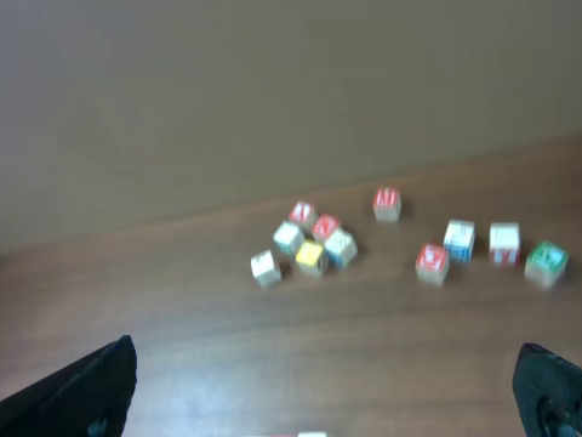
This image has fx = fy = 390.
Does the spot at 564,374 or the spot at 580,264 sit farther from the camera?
the spot at 580,264
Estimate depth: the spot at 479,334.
about 398 mm
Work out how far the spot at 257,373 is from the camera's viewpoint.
about 469 mm
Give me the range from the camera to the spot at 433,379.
about 390 mm
